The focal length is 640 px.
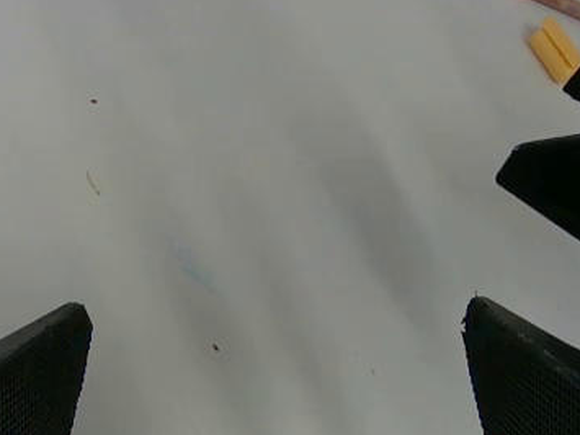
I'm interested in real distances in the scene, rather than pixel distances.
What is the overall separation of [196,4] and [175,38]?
2.9cm

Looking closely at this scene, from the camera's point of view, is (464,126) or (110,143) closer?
(110,143)

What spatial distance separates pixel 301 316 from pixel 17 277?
135 mm

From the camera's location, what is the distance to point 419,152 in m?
0.388

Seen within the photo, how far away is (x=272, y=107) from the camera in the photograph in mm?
361

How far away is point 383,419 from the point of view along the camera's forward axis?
0.316 m

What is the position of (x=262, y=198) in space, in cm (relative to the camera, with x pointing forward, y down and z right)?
(33.7, -1.0, -1.5)

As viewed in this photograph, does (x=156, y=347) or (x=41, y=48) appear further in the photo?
(x=41, y=48)

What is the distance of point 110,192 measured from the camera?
308mm

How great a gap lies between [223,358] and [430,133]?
0.635 feet

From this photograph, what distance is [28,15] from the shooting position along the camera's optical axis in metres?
0.327

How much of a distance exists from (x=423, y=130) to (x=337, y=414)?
0.183 metres

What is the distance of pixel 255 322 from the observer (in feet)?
1.018

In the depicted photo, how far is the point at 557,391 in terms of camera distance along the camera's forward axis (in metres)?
0.098

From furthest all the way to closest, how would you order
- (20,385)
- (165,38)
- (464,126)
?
(464,126) > (165,38) > (20,385)

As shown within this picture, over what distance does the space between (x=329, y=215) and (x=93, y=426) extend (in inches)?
6.29

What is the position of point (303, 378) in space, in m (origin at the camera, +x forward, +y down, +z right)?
(0.309, 0.078, 0.006)

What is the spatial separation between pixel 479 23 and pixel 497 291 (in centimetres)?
19.6

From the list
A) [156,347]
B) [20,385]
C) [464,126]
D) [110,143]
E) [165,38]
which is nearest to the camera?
[20,385]

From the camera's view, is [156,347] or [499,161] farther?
[499,161]

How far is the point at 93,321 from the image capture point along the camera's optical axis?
0.283m

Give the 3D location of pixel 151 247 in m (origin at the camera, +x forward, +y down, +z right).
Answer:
(0.305, 0.015, -0.066)

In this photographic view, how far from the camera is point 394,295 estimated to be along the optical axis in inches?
13.60
